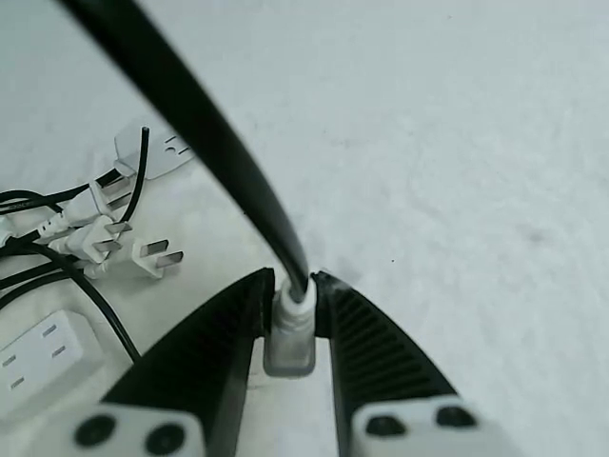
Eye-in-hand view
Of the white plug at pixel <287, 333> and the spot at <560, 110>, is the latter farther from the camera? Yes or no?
yes
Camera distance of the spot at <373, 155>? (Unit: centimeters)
About 23.1 cm.
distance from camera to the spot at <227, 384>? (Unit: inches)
It's about 3.5 in away.
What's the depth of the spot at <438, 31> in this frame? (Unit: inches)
I'd say 10.2 in.
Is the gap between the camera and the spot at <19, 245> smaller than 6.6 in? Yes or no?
no
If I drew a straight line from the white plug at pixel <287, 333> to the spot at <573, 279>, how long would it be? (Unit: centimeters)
13.5 cm
